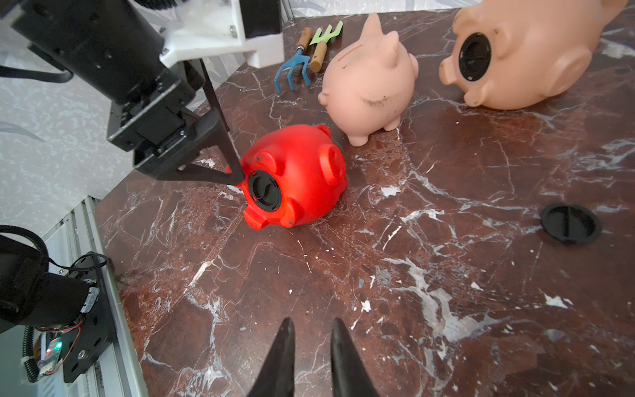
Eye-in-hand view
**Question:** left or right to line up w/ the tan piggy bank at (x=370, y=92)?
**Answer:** right

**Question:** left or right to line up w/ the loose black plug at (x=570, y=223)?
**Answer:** right

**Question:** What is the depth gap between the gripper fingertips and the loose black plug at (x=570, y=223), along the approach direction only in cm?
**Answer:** 10.0

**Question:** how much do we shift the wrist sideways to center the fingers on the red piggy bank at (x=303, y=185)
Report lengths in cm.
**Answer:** left by 0.9

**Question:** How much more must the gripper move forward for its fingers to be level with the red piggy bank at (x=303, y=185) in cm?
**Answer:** 13.2

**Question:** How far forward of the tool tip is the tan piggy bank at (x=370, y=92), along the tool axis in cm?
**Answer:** 21.5

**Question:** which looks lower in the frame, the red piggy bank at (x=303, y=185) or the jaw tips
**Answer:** the jaw tips

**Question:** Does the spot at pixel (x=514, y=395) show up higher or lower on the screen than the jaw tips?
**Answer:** lower

